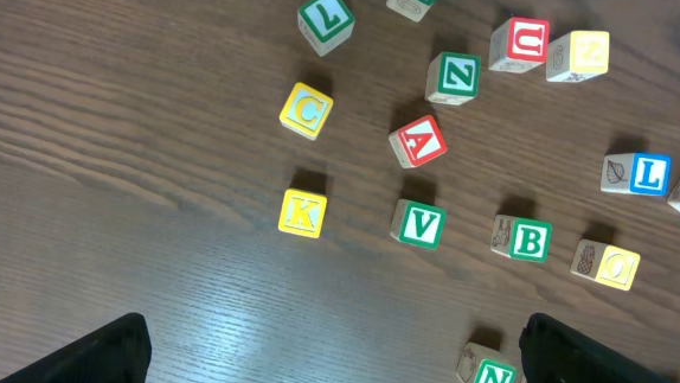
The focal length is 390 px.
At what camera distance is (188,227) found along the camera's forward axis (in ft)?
0.970

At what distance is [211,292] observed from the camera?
299 mm

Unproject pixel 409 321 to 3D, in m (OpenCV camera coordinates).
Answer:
(0.056, 0.107, 0.313)

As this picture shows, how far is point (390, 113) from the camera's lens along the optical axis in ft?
1.005

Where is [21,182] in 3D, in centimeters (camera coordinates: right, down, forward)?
(-24.1, -0.7, 28.4)

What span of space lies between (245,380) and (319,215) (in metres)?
0.151

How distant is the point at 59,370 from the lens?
0.222ft

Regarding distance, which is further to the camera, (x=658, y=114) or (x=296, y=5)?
(x=658, y=114)

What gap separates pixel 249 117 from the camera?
29.7cm

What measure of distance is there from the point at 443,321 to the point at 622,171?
18.3 cm

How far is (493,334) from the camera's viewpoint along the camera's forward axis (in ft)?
1.050

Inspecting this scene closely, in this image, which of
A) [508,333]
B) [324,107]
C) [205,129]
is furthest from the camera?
[508,333]

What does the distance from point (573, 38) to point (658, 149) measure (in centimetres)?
13.0

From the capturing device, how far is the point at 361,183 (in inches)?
12.05

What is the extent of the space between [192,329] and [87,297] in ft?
0.278

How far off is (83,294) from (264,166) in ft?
0.565

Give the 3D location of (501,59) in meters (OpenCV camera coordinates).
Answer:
(0.121, -0.098, 0.291)

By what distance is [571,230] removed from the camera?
1.058ft

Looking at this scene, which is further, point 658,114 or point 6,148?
point 658,114

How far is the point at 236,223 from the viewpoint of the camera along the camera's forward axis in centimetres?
29.9

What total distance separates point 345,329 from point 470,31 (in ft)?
0.847

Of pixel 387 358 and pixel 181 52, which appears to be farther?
pixel 387 358

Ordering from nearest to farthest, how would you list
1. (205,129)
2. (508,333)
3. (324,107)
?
(324,107), (205,129), (508,333)
